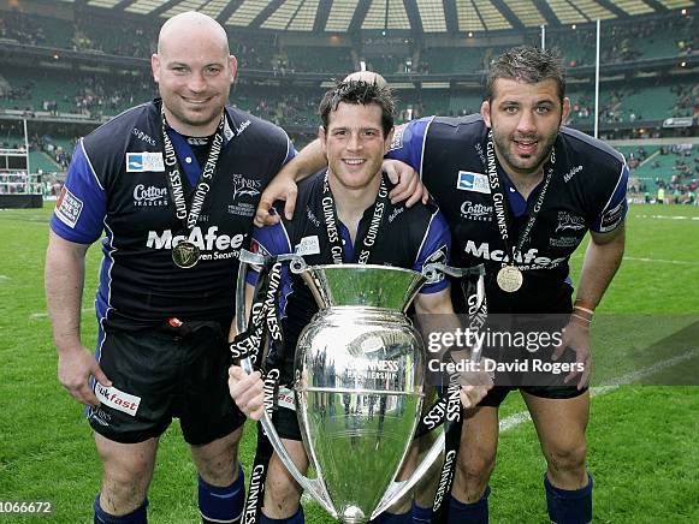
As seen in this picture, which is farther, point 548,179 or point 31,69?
point 31,69

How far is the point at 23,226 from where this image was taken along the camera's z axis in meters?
17.4

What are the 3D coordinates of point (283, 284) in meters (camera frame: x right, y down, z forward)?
(-0.23, 0.08, 2.45)

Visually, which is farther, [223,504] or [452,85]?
[452,85]

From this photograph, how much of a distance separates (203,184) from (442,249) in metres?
0.85

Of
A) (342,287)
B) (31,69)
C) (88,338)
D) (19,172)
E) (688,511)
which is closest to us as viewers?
(342,287)

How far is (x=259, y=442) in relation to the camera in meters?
2.06

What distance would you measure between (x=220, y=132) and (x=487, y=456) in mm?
1613

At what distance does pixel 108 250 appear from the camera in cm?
260

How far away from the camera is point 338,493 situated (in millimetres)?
1819

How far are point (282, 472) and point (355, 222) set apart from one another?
866 millimetres

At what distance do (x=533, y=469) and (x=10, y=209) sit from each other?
23.9 meters

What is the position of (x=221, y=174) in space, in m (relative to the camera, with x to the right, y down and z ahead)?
(-0.46, -0.31, 2.53)

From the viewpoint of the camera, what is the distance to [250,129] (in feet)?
8.82

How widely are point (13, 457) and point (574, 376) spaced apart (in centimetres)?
306

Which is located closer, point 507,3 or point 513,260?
point 513,260

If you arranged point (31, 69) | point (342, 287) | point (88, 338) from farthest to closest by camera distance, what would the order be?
1. point (31, 69)
2. point (88, 338)
3. point (342, 287)

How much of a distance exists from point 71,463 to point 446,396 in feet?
8.80

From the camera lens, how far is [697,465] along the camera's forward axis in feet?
12.5

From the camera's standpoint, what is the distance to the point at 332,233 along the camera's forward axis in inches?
86.2

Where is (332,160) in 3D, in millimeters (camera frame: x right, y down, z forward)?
(-50, -303, 2088)

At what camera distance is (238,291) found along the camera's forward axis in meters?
2.00

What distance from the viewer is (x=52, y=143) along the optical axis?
37459 mm
